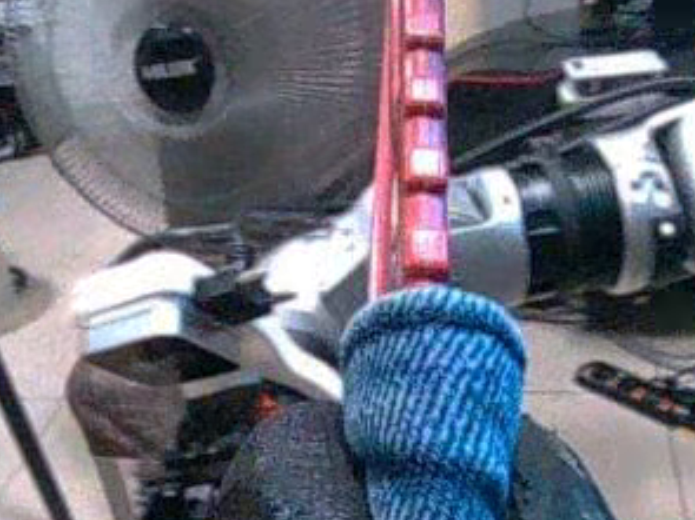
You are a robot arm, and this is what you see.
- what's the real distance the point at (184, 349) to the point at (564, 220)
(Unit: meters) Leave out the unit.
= 0.147
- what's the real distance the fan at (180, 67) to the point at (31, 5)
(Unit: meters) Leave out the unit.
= 0.196
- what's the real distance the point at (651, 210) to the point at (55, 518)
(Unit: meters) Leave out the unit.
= 1.194
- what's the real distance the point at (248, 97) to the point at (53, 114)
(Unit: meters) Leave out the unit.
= 0.240
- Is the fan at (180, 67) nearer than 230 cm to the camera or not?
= yep
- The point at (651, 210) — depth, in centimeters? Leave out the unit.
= 35.1
